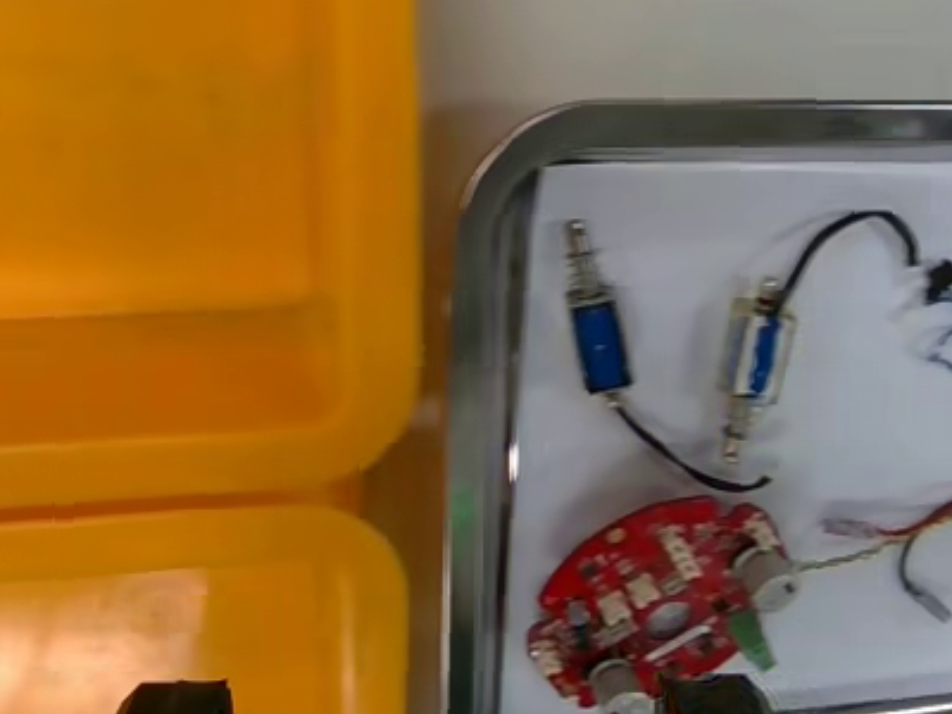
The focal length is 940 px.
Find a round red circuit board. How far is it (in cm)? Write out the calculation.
Pixel: (669, 589)
Endpoints: (534, 660), (779, 538)
Apparent size = √((779 - 534)² + (660 - 538)²) = 274 px
Real size ≈ 9.0 cm
Distance from the camera = focal length · real size / apparent size = 940 · 9.0 / 274 = 30.9 cm
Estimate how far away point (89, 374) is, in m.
0.229
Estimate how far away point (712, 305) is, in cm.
29.1
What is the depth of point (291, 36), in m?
0.245
